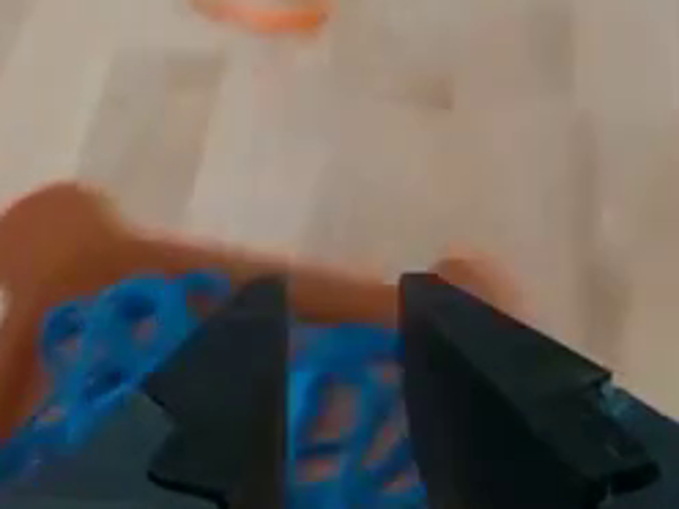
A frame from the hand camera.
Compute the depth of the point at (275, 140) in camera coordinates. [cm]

33.9 cm

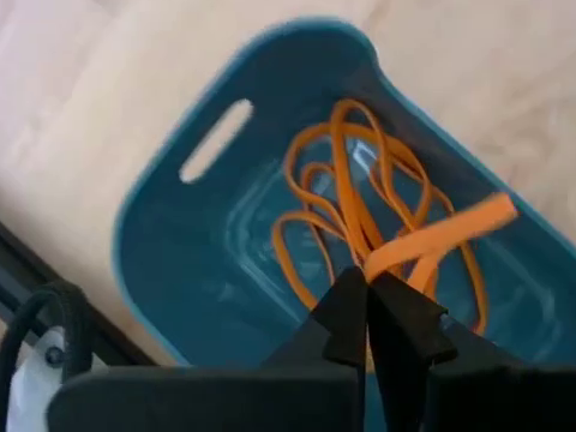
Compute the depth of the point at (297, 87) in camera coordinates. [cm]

13.1 cm

